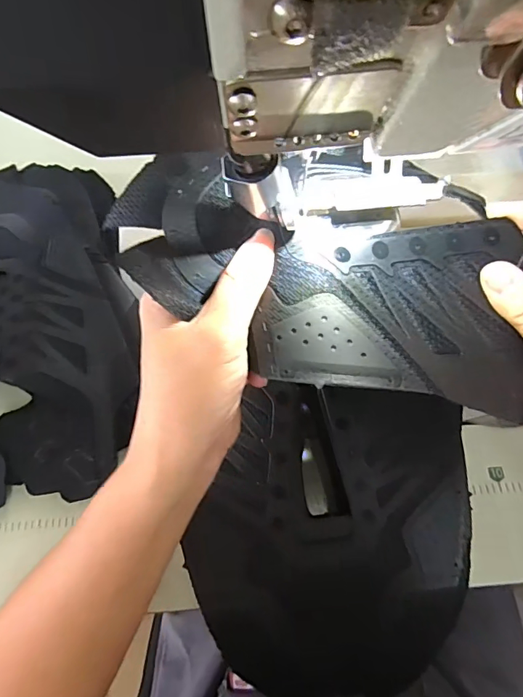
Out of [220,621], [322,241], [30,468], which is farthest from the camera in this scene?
[30,468]

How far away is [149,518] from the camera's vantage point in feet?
0.685

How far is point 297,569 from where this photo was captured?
0.900ft

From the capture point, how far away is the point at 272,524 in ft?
0.921

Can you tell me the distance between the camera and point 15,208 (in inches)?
16.67

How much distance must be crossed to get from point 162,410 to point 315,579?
0.157 meters

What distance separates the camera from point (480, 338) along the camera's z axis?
0.713ft

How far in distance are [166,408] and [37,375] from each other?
0.691ft

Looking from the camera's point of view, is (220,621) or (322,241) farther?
(220,621)

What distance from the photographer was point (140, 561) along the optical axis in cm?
22.6

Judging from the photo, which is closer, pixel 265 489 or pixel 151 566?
pixel 151 566

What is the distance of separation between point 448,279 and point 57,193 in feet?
1.234

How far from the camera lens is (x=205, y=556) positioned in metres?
0.279

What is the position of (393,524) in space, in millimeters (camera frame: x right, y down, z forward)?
(82, 110, 283)

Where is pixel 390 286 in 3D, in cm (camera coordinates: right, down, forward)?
(6.0, -2.9, 20.9)

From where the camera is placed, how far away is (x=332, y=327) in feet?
0.629

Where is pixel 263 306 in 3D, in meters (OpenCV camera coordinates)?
(0.001, -0.019, 0.203)

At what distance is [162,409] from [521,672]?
19.19 inches

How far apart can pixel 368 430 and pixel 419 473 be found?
4.3 centimetres

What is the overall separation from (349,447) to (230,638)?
0.442 feet

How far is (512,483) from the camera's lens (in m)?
0.356

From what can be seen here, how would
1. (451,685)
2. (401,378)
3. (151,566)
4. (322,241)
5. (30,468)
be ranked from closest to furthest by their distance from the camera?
1. (401,378)
2. (322,241)
3. (151,566)
4. (30,468)
5. (451,685)
